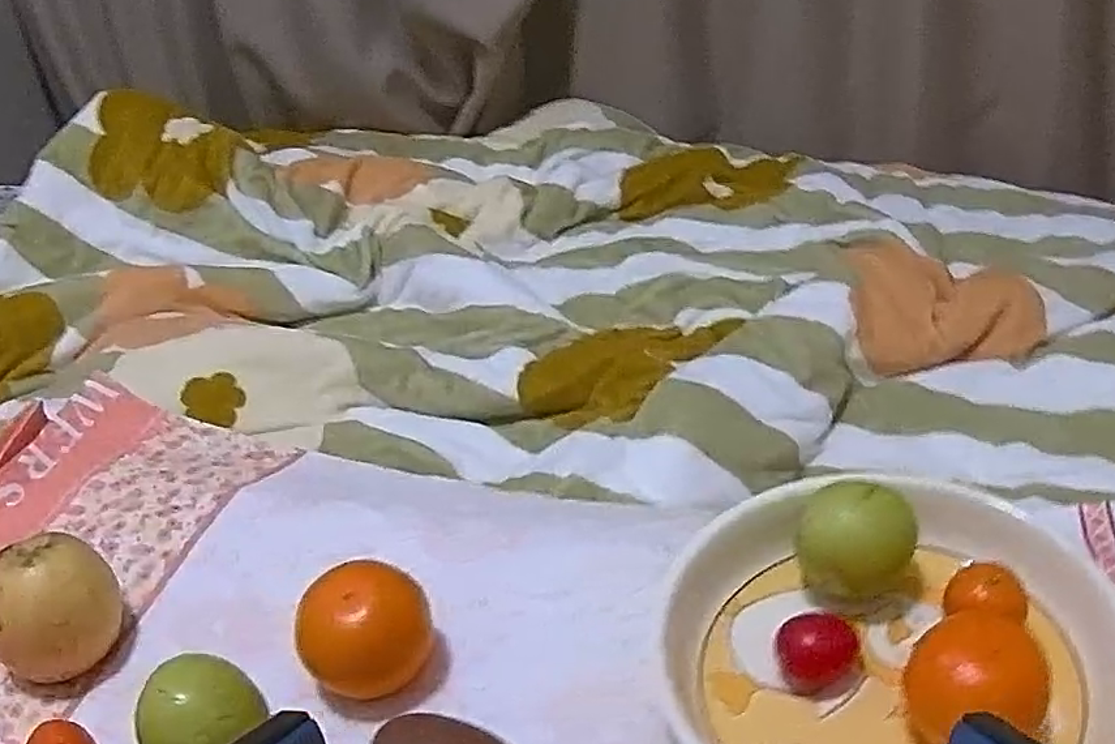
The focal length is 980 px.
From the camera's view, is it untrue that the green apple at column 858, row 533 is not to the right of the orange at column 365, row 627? yes
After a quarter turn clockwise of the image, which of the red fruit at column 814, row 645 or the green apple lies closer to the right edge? the green apple
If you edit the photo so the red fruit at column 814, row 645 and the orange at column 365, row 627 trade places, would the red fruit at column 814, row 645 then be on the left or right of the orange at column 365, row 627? left
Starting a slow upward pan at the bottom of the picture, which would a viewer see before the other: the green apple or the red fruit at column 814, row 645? the red fruit
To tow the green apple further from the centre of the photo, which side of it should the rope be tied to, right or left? right
